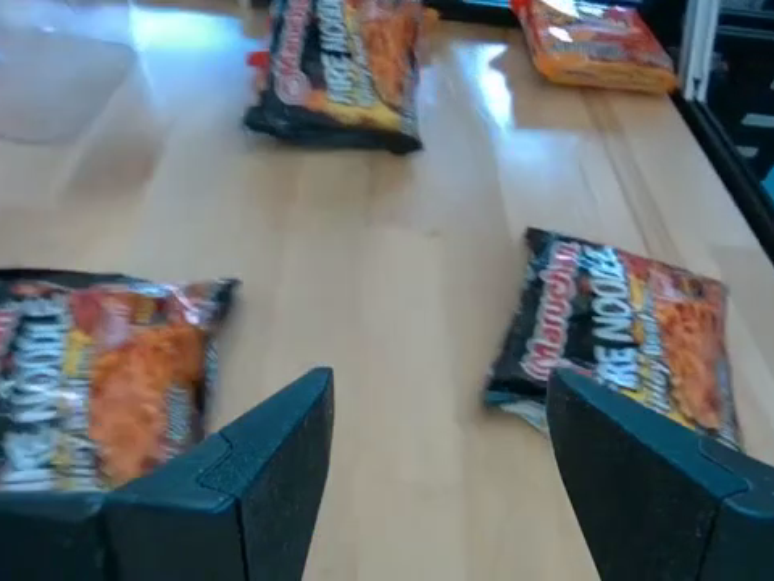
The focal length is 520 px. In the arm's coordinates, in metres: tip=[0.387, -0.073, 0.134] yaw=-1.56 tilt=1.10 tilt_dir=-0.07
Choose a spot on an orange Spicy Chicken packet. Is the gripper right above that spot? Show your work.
Orange Spicy Chicken packet: pixel (595, 47)
Spot straight below the gripper: (369, 570)
Error right in the image ≈ 0.180 m
Error up in the image ≈ 0.403 m
Image right, in the arm's axes = (cos(yaw), sin(yaw)) = (cos(-1.56), sin(-1.56)) = (0.011, -1.000)
Image up, in the arm's axes = (-sin(yaw), cos(yaw)) = (1.000, 0.011)
Move = error right · image right + error up · image up = 0.180 · (0.011, -1.000) + 0.403 · (1.000, 0.011) = (0.405, -0.176) m
Target = tip + move = (0.387, -0.073) + (0.405, -0.176) = (0.792, -0.249) m
Length of the move = √(0.405² + (-0.176)²) = 0.442 m
Lined up (within 0.02 m)? 0.442 ≥ 0.02, so no
